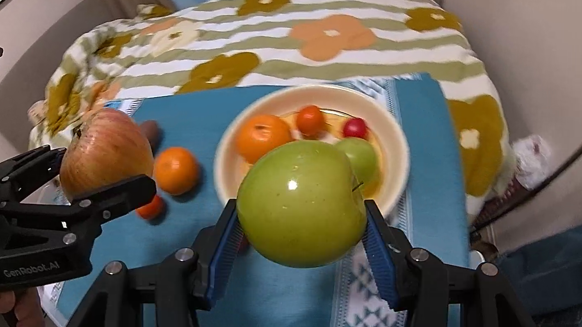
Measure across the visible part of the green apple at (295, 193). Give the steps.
Physical size ≈ 4.8 cm
Edge pixels: (277, 148), (325, 265)
Size in the image = √((325 - 277)² + (265 - 148)²) = 126 px
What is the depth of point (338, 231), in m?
0.081
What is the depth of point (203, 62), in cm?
80.8
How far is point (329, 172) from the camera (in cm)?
8.5
